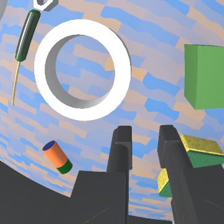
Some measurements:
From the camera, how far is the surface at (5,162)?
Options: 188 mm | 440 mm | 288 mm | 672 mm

288 mm

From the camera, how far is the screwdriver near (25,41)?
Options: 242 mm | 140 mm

140 mm

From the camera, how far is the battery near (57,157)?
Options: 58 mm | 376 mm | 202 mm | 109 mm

202 mm

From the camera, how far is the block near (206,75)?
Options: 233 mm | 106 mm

106 mm

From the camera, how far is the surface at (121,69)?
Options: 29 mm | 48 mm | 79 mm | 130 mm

130 mm

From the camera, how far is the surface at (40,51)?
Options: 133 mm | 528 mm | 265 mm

133 mm

